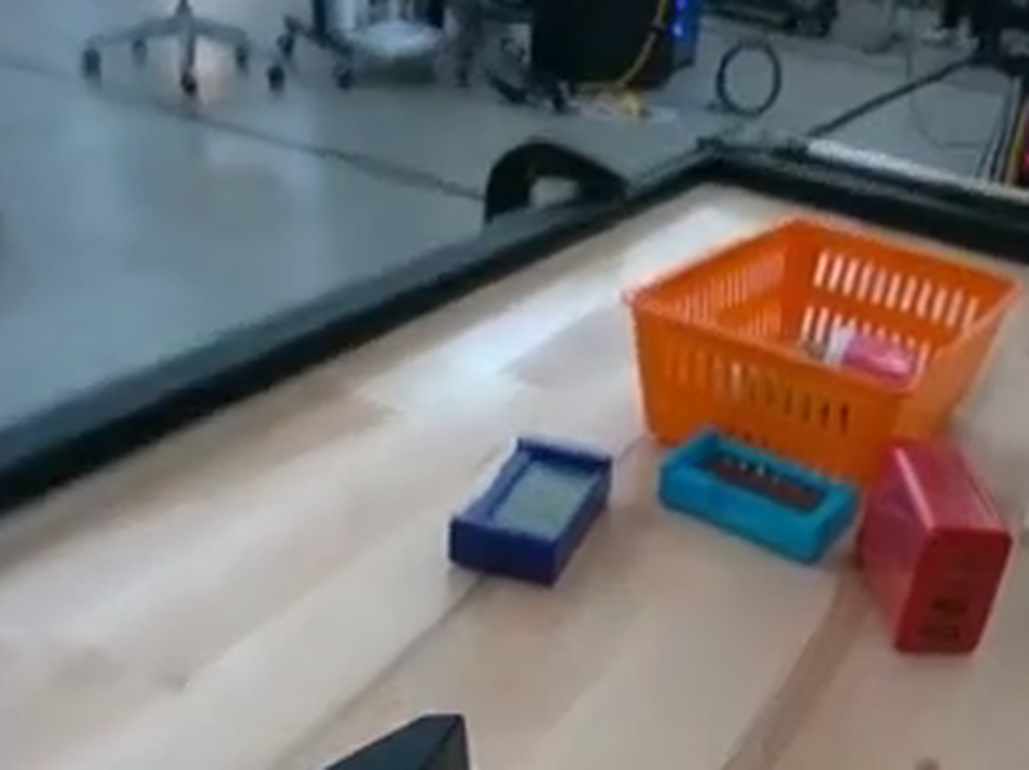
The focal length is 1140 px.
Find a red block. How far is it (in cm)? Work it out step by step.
Position in the image: (929, 533)
Edges: (901, 650), (961, 456)
Span in the image = √((961 - 901)² + (650 - 456)²) = 203 px
Real span ≈ 6.3 cm
Distance from the camera = focal length · real span / span in the image = 1140 · 6.3 / 203 = 35.4 cm
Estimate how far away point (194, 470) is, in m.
0.38
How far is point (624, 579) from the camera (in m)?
0.36
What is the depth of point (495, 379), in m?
0.47
